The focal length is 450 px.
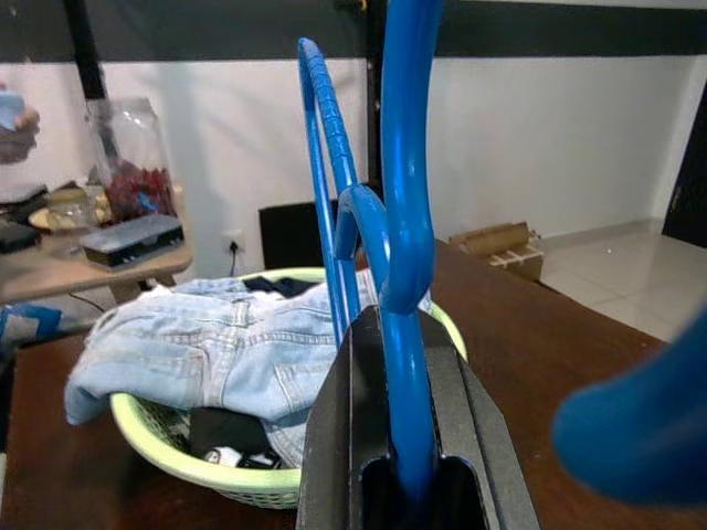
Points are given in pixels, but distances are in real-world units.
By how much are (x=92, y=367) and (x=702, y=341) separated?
1.238 ft

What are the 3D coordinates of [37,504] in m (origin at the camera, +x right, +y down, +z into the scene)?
(-0.248, 0.190, 0.348)

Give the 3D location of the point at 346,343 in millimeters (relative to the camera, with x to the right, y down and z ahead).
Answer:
(-1, 16, 84)

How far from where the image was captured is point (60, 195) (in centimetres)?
91.9

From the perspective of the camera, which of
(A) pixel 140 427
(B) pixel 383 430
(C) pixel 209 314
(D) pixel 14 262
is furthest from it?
(D) pixel 14 262

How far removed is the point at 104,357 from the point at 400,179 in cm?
36.4

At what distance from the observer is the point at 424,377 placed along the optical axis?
69 millimetres

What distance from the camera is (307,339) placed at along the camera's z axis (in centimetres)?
37.7

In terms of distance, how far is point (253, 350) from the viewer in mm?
364

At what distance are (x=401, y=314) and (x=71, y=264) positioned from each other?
3.040 feet

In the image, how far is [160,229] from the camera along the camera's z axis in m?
0.862

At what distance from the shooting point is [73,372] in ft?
1.134

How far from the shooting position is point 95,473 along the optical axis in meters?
0.371

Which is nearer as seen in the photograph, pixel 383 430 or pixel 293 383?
pixel 383 430

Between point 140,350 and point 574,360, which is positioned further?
point 574,360

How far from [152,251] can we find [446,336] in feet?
2.815

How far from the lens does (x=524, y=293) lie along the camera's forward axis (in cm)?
63.4

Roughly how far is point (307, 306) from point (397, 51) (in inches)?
13.83

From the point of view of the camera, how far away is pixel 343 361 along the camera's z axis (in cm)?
8.0

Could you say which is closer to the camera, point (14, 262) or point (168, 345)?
point (168, 345)

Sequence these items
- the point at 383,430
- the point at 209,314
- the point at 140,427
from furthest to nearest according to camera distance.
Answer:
the point at 209,314, the point at 140,427, the point at 383,430

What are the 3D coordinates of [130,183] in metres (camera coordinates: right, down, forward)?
(-0.463, -0.160, 0.921)
